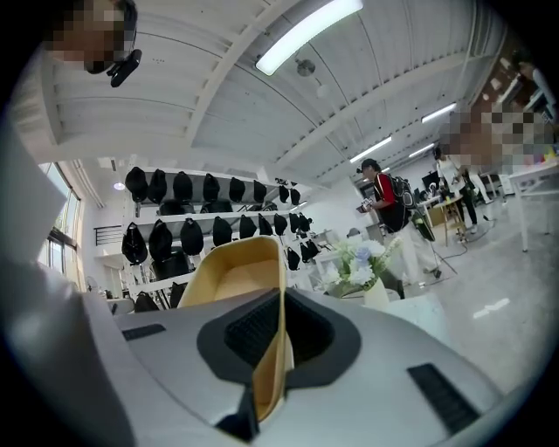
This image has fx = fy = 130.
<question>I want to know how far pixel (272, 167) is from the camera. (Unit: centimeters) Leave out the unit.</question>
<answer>274.1</answer>
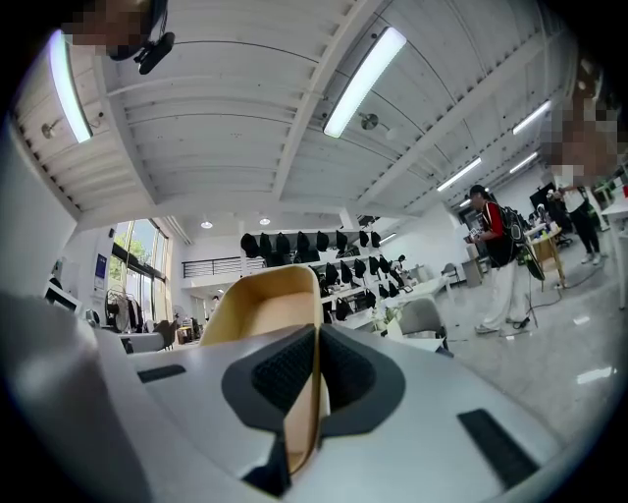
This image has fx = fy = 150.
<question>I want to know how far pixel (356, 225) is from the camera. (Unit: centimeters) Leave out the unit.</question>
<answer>287.5</answer>
